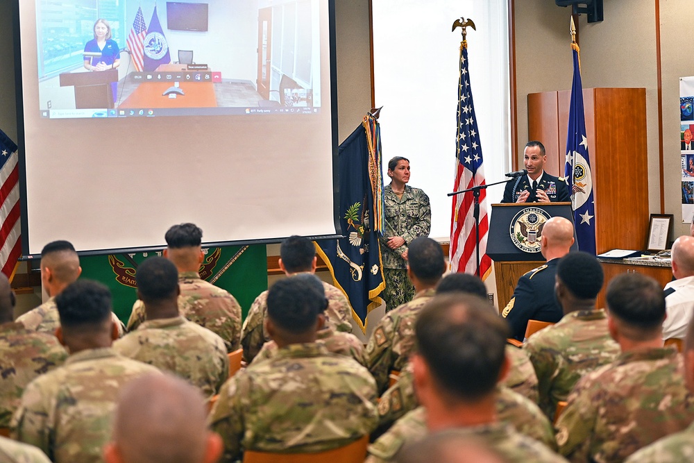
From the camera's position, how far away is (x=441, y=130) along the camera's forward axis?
7.01 metres

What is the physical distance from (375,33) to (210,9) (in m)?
1.79

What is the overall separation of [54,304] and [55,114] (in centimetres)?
221

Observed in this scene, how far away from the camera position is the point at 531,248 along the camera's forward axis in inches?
193

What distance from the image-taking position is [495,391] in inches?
56.1

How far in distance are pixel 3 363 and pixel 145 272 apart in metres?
0.59

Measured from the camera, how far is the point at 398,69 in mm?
6844

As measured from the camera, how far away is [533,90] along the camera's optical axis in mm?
7348

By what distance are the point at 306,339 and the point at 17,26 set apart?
370 centimetres

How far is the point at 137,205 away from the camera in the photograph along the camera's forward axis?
530cm

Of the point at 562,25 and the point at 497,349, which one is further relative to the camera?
the point at 562,25

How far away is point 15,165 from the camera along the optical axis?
5.17m

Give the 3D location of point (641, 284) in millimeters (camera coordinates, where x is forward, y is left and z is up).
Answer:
(2309, -895, -160)

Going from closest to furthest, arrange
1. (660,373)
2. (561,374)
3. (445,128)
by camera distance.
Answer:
(660,373)
(561,374)
(445,128)

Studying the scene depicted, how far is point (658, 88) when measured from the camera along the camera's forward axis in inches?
268

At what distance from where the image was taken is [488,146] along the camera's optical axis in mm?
7250

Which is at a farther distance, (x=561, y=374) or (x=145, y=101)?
(x=145, y=101)

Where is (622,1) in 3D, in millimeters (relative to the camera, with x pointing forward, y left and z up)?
(7031, -2552, 2125)

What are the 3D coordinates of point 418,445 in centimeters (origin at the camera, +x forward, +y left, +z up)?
(98, -9, -28)

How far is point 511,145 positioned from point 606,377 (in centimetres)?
540

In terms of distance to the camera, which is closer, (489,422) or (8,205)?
(489,422)

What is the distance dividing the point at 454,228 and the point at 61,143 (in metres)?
3.03

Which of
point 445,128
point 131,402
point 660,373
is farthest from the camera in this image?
point 445,128
